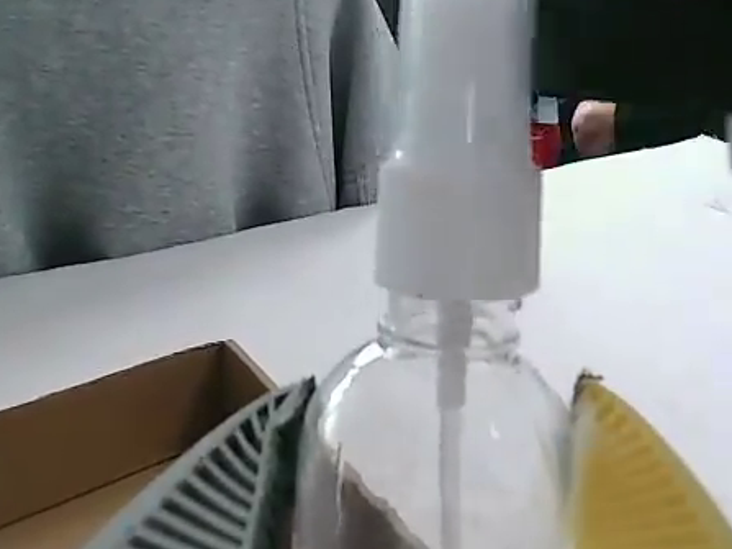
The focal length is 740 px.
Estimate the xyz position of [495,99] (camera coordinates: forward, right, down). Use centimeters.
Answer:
(9.1, 1.6, -2.2)

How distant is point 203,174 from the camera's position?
0.504 meters

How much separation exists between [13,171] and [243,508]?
0.406 m

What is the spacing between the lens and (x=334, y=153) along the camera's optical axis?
56.7cm

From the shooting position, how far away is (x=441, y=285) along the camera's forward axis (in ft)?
0.310

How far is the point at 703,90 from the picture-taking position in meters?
0.086

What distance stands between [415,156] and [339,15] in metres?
0.435

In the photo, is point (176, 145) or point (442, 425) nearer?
point (442, 425)

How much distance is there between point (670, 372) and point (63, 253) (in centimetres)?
37.7

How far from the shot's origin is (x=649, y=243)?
0.528 metres

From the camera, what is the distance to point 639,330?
42.9cm

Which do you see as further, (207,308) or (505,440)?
(207,308)

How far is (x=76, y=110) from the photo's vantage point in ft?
1.442

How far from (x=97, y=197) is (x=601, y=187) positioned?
399mm

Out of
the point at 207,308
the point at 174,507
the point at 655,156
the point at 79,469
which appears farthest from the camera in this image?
the point at 655,156

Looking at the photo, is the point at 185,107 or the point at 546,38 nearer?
the point at 546,38

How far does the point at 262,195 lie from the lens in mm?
546

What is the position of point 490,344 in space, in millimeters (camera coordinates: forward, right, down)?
(99, 17, 9)

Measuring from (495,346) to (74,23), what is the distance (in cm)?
38.6

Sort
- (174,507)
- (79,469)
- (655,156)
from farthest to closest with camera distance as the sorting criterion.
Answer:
(655,156) > (79,469) > (174,507)

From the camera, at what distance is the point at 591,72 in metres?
0.099

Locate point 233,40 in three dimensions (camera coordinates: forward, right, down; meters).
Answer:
(0.461, -0.083, -0.146)

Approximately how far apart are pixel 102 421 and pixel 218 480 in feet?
0.769
